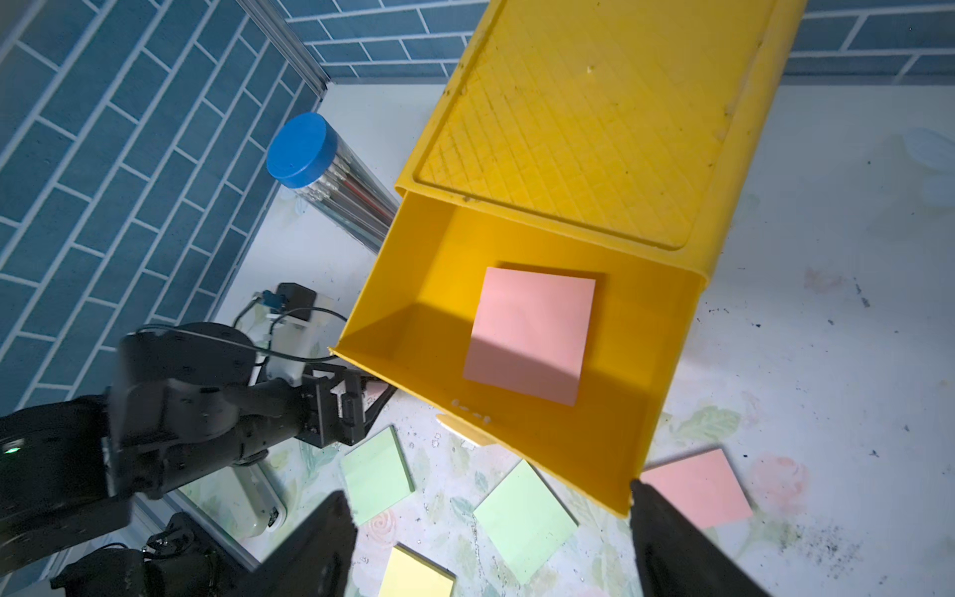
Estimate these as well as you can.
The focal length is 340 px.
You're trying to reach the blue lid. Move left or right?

left

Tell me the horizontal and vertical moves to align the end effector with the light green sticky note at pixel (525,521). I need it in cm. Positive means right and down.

3.7, 24.4

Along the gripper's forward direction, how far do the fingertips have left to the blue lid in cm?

26.1

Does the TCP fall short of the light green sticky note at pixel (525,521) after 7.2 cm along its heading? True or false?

True

